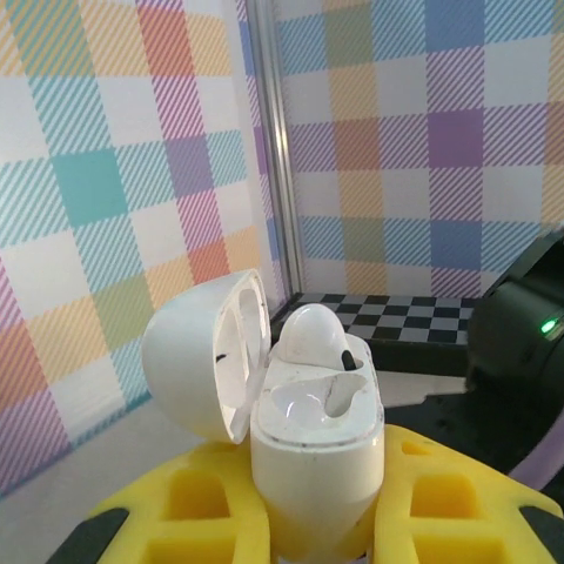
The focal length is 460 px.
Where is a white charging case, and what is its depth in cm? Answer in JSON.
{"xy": [314, 452], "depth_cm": 5.9}
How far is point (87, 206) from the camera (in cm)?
58.9
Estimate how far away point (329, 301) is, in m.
0.823
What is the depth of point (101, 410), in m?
0.627
